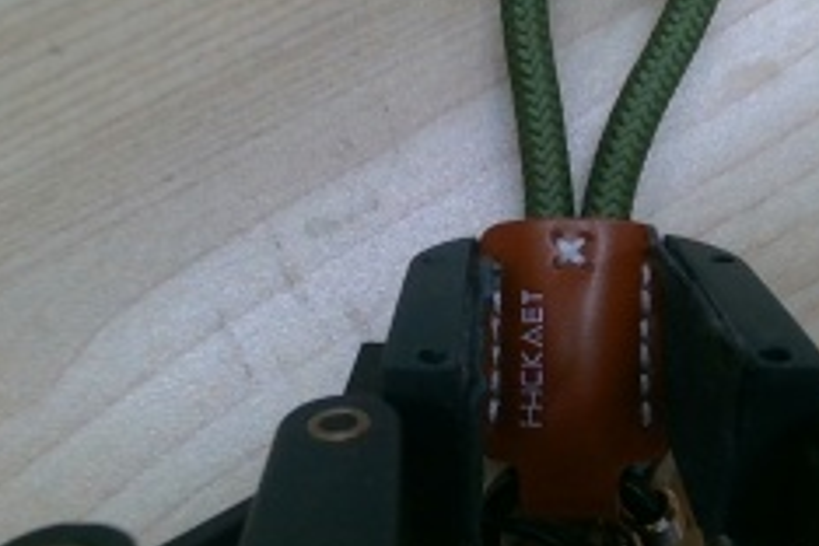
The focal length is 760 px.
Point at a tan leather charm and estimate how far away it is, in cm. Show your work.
Position in the image: (572, 407)
Edge pixels: (568, 223), (578, 517)
Apparent span = sqrt((578 - 568)^2 + (517 - 223)^2) = 294 px
Actual span ≈ 3.4 cm
Depth = focal length * actual span / apparent span = 760 * 3.4 / 294 = 8.8 cm
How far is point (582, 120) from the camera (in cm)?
12.1
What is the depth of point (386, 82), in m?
0.12
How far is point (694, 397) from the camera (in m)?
0.08
